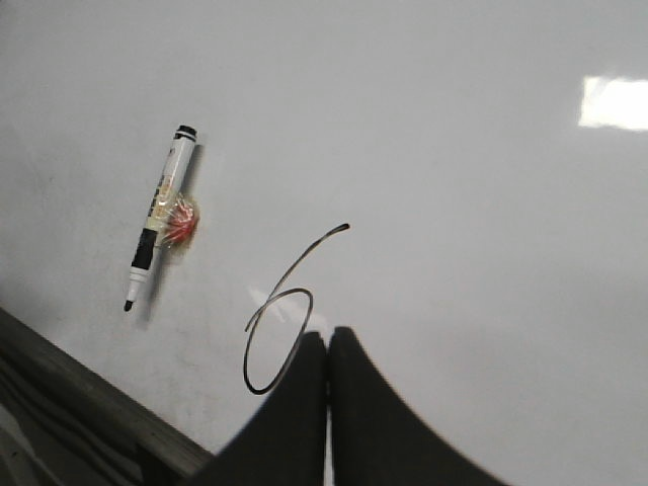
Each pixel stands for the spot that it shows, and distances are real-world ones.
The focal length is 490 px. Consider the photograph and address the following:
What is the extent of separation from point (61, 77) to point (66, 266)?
22.1 cm

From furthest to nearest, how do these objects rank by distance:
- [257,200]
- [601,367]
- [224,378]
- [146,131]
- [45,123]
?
[45,123], [146,131], [257,200], [224,378], [601,367]

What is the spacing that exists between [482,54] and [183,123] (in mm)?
242

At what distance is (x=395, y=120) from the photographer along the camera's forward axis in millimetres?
303

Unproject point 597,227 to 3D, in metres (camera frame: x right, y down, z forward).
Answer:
(0.124, -0.002, 0.230)

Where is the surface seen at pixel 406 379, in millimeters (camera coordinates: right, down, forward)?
(41, 76, 258)

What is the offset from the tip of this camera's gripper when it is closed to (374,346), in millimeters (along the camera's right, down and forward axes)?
(25, 31, 155)

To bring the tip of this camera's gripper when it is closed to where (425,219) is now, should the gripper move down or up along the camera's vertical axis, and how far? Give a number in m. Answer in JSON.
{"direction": "up", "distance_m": 0.039}

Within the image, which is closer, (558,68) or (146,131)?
(558,68)

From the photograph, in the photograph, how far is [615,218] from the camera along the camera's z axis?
0.745 ft

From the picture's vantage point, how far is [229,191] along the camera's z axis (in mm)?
362

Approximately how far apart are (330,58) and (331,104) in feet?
0.124

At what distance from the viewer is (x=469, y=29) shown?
29.4cm

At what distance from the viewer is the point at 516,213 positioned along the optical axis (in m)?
0.250

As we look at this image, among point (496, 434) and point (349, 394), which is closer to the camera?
point (349, 394)

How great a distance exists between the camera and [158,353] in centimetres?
35.5

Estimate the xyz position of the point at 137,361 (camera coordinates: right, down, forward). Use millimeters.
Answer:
(-139, 94, 364)

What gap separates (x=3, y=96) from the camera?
1.947ft

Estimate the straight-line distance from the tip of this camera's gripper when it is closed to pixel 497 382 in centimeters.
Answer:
14.7

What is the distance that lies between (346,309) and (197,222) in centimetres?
14.6

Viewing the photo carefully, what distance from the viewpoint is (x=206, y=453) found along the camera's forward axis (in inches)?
12.24

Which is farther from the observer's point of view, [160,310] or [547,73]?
[160,310]

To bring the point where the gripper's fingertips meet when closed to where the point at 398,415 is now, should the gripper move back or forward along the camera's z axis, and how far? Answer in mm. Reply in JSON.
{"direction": "back", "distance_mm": 40}

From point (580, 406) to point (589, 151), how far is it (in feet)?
0.387

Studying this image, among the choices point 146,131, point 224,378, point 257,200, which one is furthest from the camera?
point 146,131

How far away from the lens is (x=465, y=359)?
246 mm

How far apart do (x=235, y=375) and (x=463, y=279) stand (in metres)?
0.156
